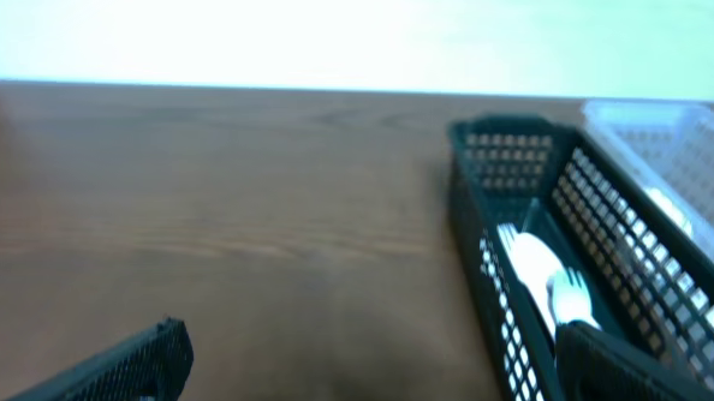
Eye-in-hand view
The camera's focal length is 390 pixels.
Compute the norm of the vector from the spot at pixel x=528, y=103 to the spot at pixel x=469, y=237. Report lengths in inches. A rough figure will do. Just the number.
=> 15
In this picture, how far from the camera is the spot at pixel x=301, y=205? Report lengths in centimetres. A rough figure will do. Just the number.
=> 39
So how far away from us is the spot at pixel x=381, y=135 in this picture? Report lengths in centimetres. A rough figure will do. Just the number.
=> 50
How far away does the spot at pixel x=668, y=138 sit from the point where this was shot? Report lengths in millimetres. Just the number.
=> 397
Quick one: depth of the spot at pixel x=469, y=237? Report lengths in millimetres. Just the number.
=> 305
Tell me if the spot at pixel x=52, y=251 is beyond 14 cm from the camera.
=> yes
